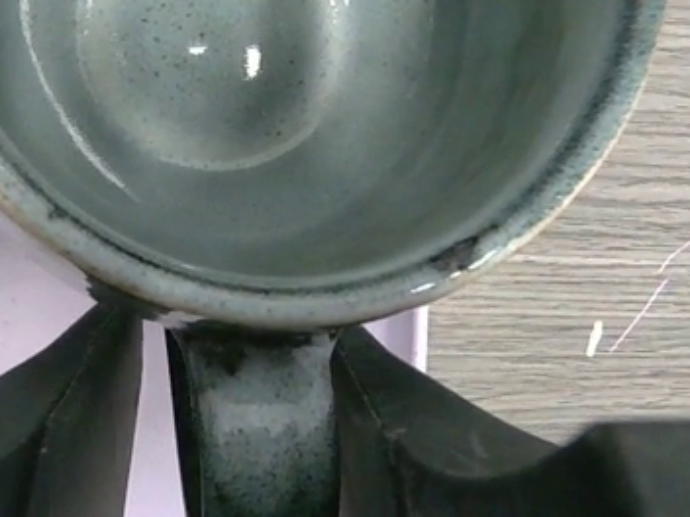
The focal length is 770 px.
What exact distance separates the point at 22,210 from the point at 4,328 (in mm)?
85

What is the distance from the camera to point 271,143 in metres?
0.14

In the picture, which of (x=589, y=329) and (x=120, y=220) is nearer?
(x=120, y=220)

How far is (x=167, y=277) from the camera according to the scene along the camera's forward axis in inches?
3.34

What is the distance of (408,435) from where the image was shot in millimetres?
81

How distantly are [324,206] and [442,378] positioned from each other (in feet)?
0.23

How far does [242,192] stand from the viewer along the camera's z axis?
0.443 feet

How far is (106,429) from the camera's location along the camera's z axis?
98 millimetres

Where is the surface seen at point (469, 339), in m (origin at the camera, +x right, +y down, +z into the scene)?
(0.028, 0.018, 0.184)

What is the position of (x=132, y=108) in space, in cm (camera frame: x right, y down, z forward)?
(-3.8, -2.7, 13.2)

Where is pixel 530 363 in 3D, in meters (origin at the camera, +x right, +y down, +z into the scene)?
(0.042, 0.024, 0.189)

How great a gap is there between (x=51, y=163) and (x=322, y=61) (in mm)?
52

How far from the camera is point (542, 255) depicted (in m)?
0.19

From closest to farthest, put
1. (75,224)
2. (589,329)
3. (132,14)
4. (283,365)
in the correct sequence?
(75,224) < (283,365) < (132,14) < (589,329)

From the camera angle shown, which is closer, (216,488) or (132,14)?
(216,488)

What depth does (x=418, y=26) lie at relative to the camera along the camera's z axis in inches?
5.03

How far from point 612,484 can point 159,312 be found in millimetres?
61

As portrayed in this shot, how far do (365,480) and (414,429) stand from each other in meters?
0.01

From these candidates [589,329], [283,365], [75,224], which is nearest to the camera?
[75,224]

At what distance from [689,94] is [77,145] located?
142mm

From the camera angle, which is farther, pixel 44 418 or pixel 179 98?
pixel 179 98

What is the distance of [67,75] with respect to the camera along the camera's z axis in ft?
0.41

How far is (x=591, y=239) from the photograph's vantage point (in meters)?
0.19
